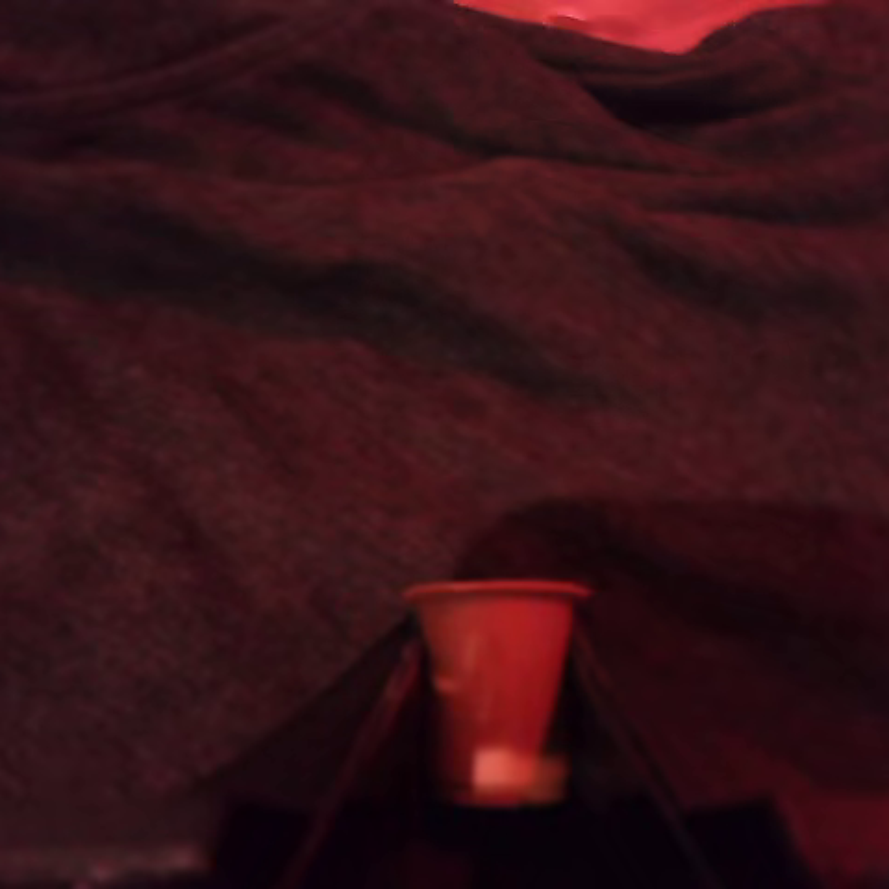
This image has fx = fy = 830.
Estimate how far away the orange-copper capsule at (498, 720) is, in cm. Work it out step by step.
Physical span ≈ 2.8 cm
Edges: (498, 580), (498, 806)
Span in pixels = 806 - 580 = 226 px
Depth = focal length · physical span / span in pixels = 830 · 2.8 / 226 = 10.3 cm
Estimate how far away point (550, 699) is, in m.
0.110
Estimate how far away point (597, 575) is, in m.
0.143
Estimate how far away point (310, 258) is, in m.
0.164
